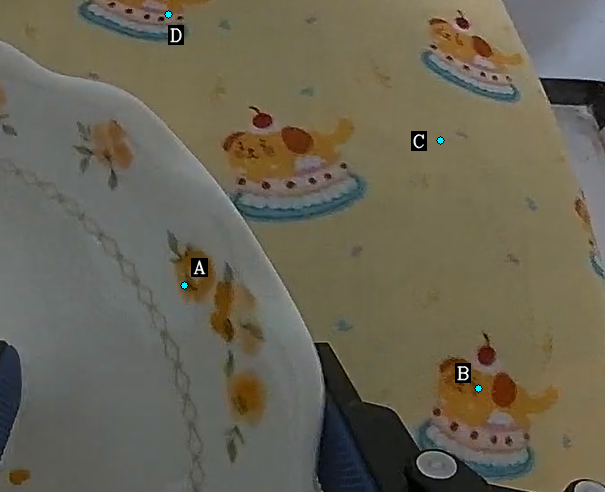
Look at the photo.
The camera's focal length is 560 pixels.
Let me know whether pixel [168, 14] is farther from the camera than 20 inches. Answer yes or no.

no

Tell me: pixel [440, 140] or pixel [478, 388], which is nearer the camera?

pixel [478, 388]

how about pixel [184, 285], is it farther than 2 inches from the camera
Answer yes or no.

yes

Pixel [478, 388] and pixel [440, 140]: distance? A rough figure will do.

about 3 inches

